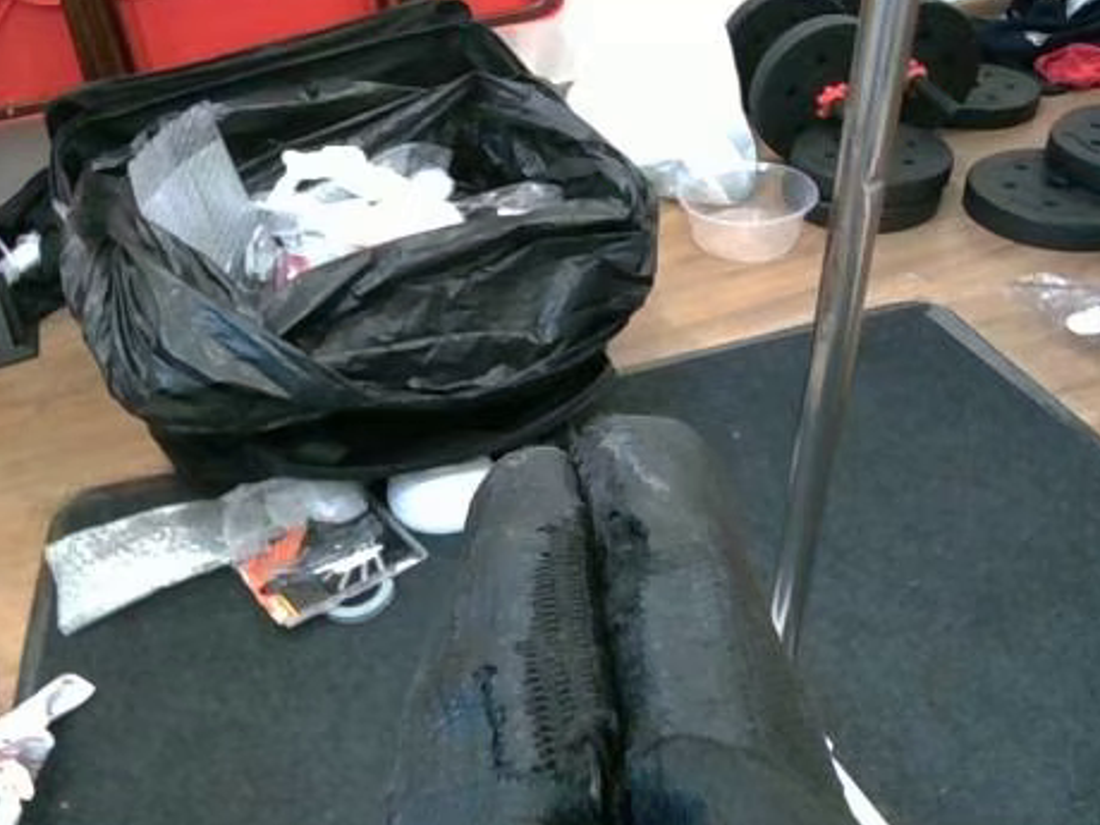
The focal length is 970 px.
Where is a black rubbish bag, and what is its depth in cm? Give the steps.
Location: (434, 347)
Edge pixels: (83, 323), (643, 179)
Span in pixels = √((643 − 83)² + (323 − 179)²) = 578 px
Actual span ≈ 49.2 cm
Distance = focal length × actual span ÷ span in pixels = 970 × 49.2 ÷ 578 = 82.6 cm
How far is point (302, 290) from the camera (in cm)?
77.4
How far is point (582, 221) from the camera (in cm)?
83.7
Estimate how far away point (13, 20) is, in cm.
115.8
